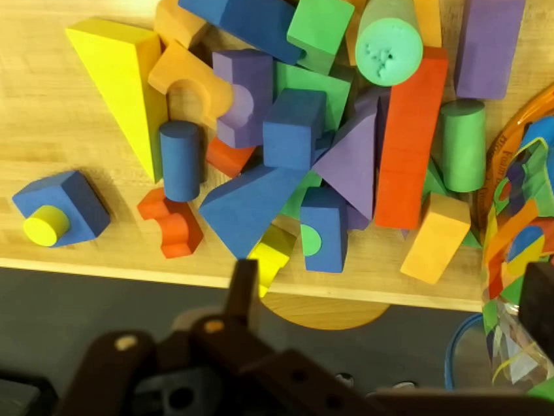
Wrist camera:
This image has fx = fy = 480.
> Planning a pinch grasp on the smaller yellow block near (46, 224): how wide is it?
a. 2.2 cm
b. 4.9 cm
b. 4.9 cm
